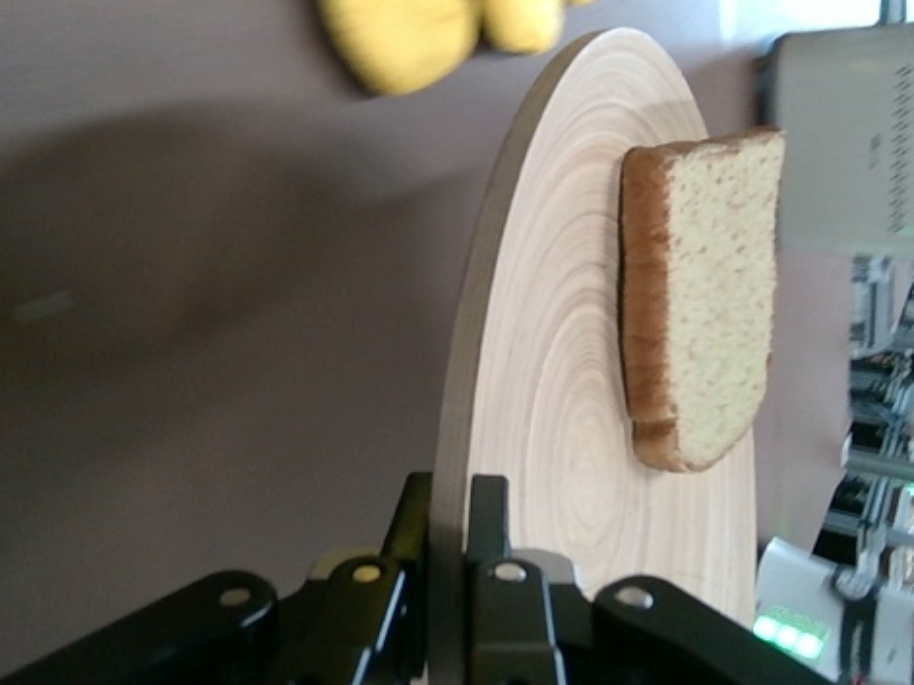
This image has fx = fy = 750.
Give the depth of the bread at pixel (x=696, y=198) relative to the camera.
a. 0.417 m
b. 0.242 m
b
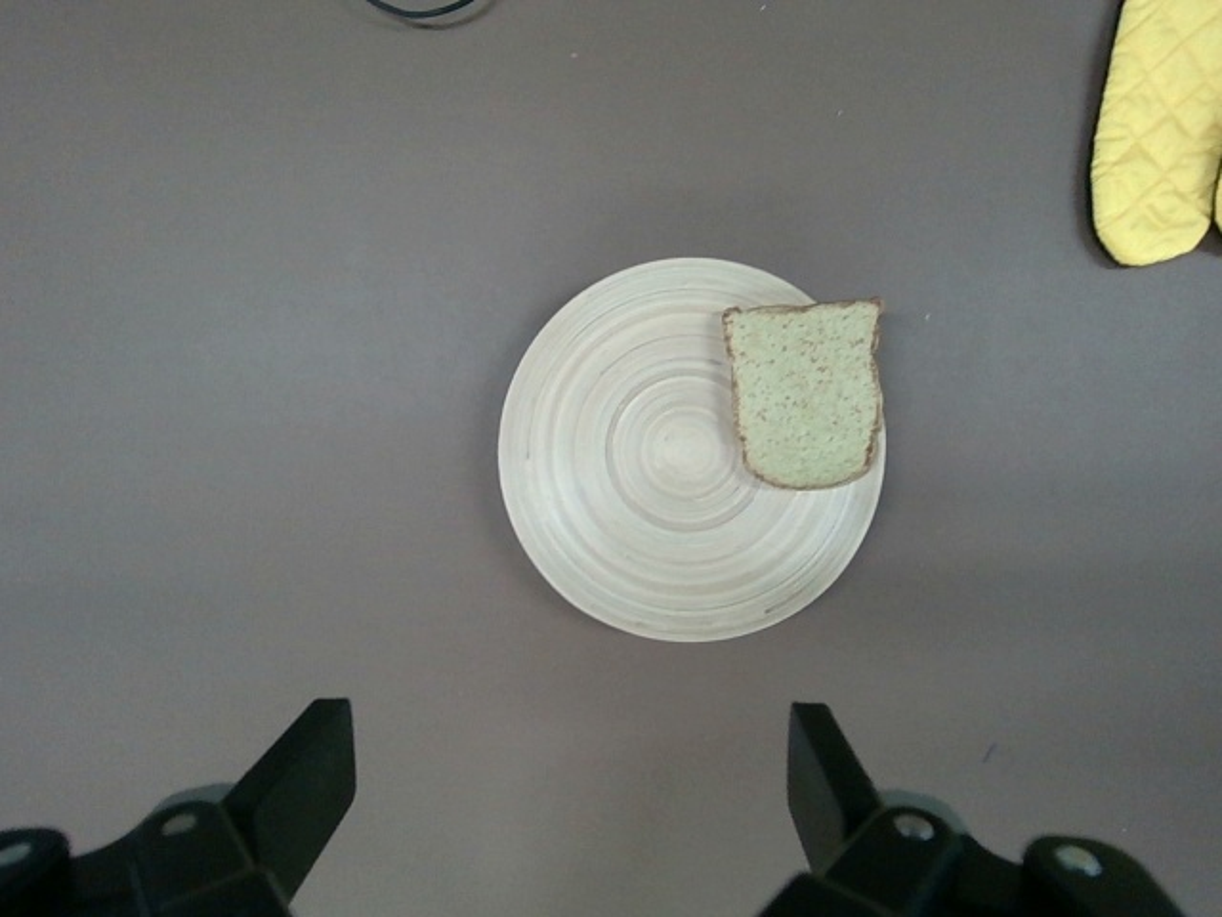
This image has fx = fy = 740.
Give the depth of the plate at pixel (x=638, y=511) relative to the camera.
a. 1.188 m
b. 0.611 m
b
